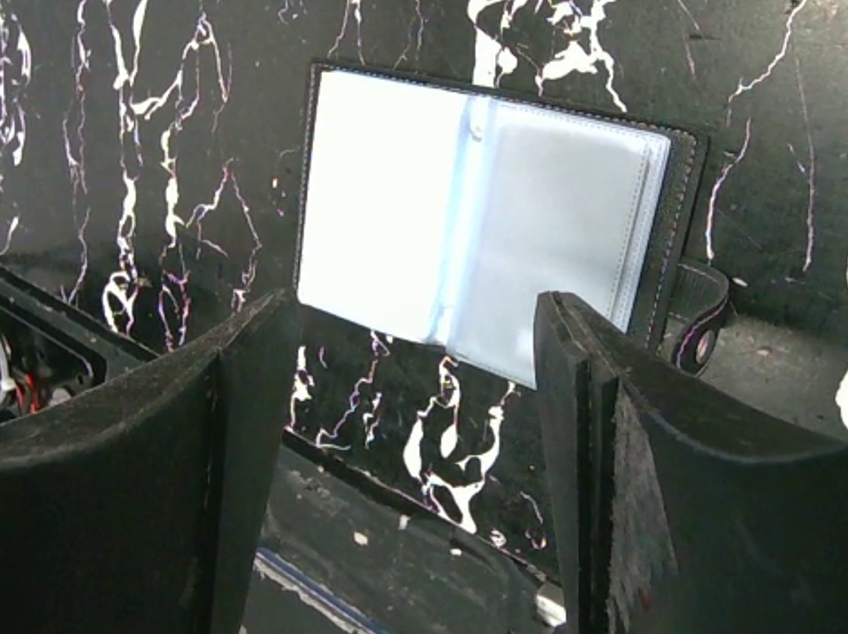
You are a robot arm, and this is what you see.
What's the forward offset of the card holder at x=458, y=203 from the fingertips along the tool axis? In cm, please. Round it. Write numbers in words.
Nine centimetres
how much do we shift the wrist sideways to center the fingers on the card holder at x=458, y=203
In cm, please. Round it. Write numbers in words.
Right one centimetre
